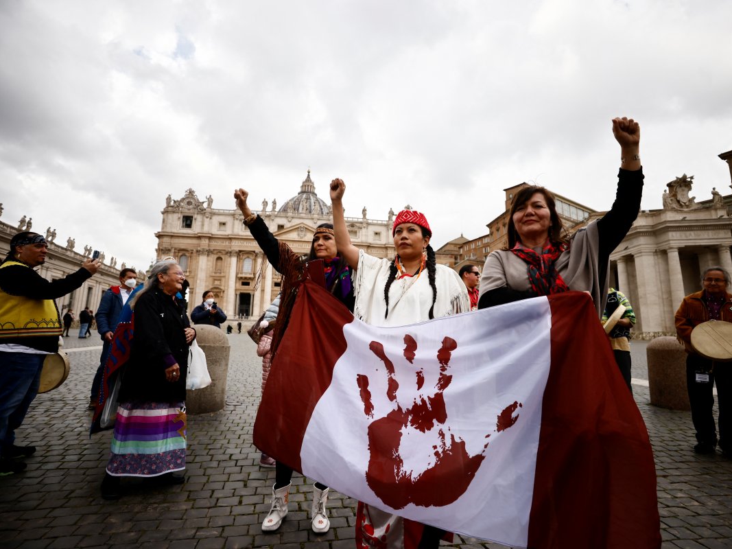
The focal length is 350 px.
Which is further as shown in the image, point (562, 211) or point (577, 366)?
point (562, 211)

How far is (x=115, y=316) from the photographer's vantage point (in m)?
6.63

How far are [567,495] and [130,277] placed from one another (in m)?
7.79

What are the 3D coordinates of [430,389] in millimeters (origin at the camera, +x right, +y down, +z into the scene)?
(366, 649, 1982)

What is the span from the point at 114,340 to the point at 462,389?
134 inches

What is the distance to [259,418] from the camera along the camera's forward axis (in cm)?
209

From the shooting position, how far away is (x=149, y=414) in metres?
3.35

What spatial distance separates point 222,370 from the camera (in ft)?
20.8

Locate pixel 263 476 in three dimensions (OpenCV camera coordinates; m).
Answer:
(-1.05, 2.07, 3.60)

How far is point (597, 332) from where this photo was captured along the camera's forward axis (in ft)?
5.47

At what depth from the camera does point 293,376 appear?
7.16 ft

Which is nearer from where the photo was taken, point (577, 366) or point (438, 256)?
point (577, 366)

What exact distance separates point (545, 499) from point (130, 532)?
2801 millimetres

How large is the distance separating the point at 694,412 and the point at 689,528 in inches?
104

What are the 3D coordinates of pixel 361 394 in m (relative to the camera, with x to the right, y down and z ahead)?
(-0.03, 0.72, 2.10)

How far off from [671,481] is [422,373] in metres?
3.53

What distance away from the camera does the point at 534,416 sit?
5.49ft

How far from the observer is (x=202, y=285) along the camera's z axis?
6208 centimetres

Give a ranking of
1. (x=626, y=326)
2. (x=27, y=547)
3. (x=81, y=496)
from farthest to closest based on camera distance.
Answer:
(x=626, y=326)
(x=81, y=496)
(x=27, y=547)

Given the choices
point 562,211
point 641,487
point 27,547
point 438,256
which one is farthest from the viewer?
point 438,256

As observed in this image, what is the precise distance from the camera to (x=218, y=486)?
3340 mm

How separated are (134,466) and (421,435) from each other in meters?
2.91

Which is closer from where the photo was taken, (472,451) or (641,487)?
(641,487)
